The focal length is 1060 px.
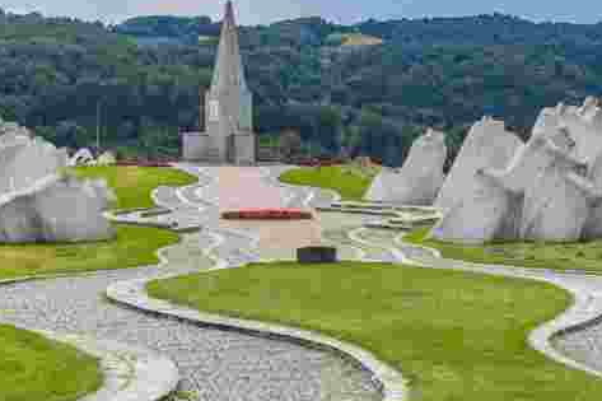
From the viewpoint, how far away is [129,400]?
12.1 m

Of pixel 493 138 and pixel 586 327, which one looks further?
pixel 493 138

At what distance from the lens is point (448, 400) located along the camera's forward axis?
11.5 metres

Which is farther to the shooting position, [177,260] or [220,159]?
[220,159]

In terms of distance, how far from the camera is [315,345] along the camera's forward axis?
15794mm

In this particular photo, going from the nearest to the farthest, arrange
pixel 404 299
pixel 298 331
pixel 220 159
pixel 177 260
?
pixel 298 331 < pixel 404 299 < pixel 177 260 < pixel 220 159

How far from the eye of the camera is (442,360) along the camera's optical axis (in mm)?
14506

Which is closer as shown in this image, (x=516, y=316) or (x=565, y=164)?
(x=516, y=316)

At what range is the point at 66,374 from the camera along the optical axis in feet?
44.3

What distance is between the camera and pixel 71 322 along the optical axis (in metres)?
18.0

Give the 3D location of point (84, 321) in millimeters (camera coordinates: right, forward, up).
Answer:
(-3702, 18114, -2071)

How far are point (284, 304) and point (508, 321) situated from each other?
4.08 m

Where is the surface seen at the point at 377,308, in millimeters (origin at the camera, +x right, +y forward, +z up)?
(1367, 18946, -1938)

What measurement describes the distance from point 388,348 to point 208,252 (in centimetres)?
1462

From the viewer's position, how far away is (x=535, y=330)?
55.9 ft

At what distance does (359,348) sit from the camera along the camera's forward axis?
15357mm

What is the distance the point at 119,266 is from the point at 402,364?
1303 centimetres

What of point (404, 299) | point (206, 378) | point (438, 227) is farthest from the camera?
point (438, 227)

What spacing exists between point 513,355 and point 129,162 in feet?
184

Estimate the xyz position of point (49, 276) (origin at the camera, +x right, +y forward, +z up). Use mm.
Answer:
(-5675, 23852, -1723)

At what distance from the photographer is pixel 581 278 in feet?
79.7

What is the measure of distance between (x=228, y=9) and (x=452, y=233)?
37.9 m

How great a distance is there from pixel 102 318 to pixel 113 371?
15.1 feet
